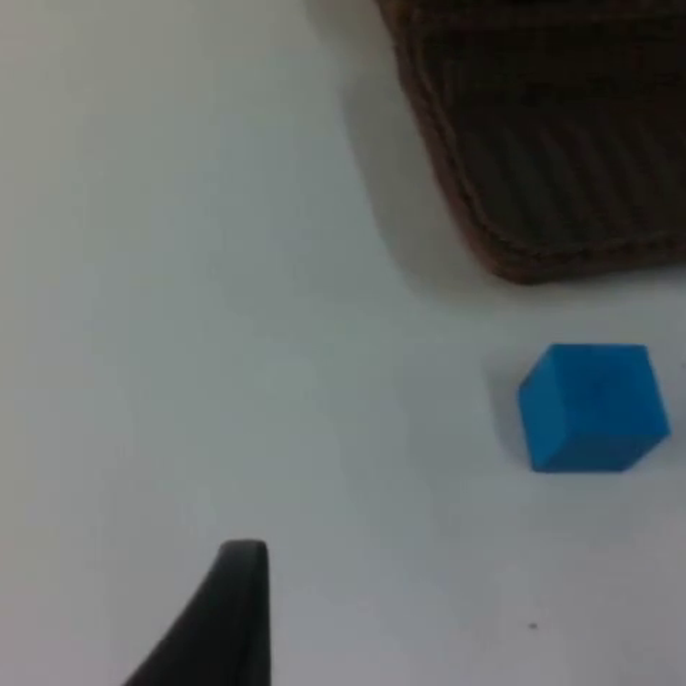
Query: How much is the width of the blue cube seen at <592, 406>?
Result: 7.0 centimeters
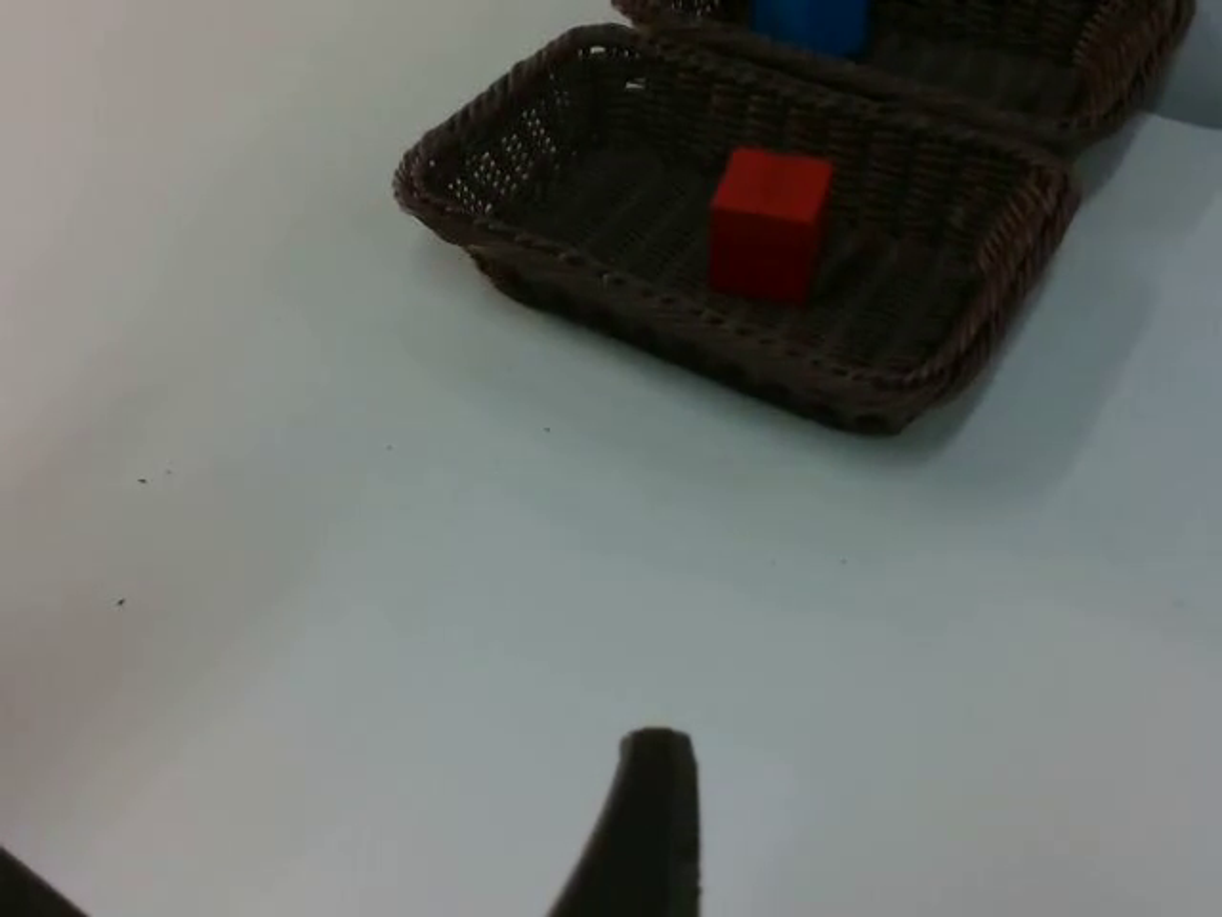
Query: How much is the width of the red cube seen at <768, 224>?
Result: 5.2 centimeters
